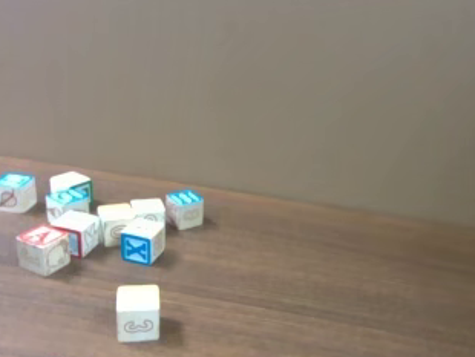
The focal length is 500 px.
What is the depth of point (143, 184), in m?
0.622
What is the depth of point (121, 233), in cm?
45.3
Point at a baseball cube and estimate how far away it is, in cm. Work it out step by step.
Location: (16, 196)
Endpoints: (14, 173), (14, 212)
Size in the image = 212 - 173 = 39 px
Real size ~ 4.0 cm
Depth = focal length * real size / size in the image = 500 * 4.0 / 39 = 51.3 cm
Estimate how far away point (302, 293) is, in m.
0.457
